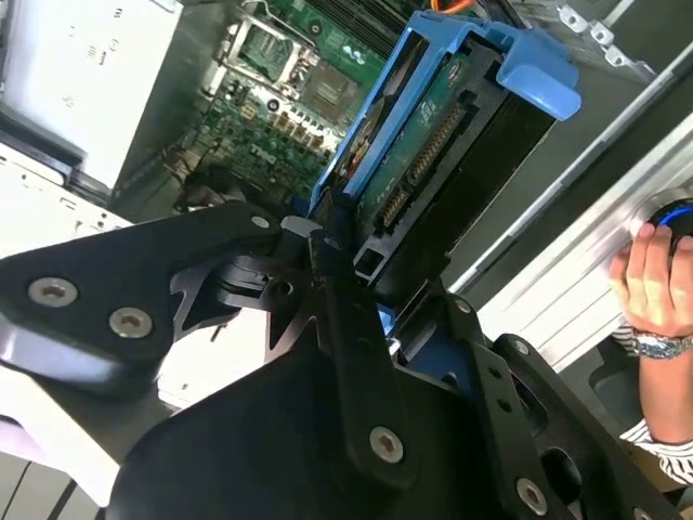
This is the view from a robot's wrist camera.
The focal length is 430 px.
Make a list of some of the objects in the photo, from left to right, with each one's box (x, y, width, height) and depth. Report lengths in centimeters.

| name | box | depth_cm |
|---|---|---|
| green circuit board | [197, 100, 134, 104] | 41.3 |
| green circuit board | [272, 0, 113, 120] | 37.0 |
| green circuit board | [356, 54, 113, 173] | 11.9 |
| silver wristwatch | [635, 332, 58, 28] | 49.8 |

